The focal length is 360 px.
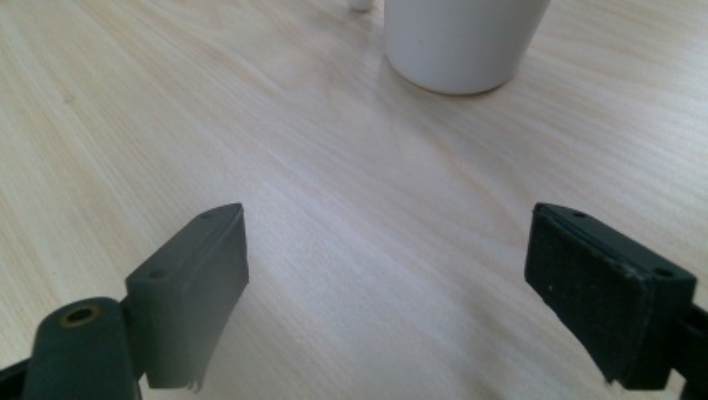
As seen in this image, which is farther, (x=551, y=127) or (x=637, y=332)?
(x=551, y=127)

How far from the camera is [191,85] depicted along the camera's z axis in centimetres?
18.8

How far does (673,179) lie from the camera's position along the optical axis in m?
0.148

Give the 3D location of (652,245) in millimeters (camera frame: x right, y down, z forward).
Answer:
(111, 17, 134)

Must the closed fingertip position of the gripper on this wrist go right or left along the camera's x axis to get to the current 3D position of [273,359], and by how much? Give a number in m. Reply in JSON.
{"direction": "left", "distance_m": 0.035}

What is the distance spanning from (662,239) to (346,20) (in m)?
0.186

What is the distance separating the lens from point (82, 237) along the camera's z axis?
143 millimetres

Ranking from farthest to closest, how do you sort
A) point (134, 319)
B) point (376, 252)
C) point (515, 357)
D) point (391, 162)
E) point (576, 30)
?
point (576, 30)
point (391, 162)
point (376, 252)
point (515, 357)
point (134, 319)

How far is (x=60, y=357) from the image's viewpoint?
51mm

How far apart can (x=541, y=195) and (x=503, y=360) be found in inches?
2.66

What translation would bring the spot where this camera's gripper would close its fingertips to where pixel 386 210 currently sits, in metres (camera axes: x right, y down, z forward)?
(0.004, -0.002, 0.032)

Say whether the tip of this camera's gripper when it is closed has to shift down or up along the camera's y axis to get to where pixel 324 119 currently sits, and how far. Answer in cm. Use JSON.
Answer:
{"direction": "up", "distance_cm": 4.5}

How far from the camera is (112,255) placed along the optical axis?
0.138 metres

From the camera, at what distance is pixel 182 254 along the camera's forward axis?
7.1cm

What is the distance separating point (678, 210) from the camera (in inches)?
5.52

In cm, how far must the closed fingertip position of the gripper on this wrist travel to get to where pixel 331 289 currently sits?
3.5

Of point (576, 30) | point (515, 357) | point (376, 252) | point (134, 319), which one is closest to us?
point (134, 319)

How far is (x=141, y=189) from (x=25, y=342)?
6.5 cm

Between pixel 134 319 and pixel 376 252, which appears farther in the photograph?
pixel 376 252

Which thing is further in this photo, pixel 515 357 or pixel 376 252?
pixel 376 252

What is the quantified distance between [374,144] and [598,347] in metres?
0.112

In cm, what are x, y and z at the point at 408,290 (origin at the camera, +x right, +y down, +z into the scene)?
(1.9, 3.2, 12.8)

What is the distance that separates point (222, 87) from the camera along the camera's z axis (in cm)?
18.6

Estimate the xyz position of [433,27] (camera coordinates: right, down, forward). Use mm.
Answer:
(32, -70, 146)

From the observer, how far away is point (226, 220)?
8.7 centimetres

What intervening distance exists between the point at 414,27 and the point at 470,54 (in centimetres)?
2.6

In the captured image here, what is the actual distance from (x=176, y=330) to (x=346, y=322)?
0.068 m
